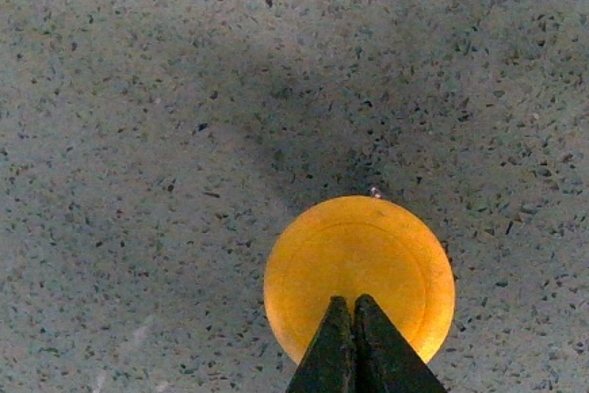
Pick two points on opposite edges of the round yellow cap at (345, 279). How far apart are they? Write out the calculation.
True size ≈ 3.7 cm
Edges: (264, 279), (454, 279)
Size in the image = 454 - 264 = 190 px
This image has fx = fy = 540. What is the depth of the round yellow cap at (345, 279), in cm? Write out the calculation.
Distance from the camera = focal length × true size / size in the image = 540 × 3.7 / 190 = 10.5 cm
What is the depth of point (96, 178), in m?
0.201
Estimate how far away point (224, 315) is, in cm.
18.8
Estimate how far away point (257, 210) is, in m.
0.186
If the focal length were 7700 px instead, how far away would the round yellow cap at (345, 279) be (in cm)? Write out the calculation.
Distance from the camera = focal length × true size / size in the image = 7700 × 3.7 / 190 = 149.9 cm
